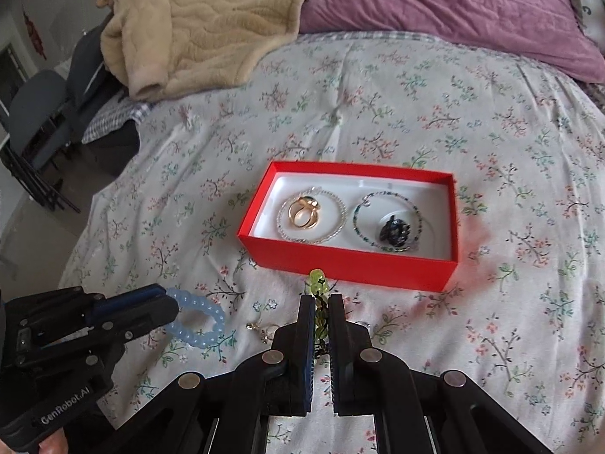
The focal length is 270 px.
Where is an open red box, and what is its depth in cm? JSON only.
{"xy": [344, 265], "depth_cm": 22.1}
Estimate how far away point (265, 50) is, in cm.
46.8
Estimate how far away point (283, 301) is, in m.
0.25
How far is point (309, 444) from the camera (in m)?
0.17
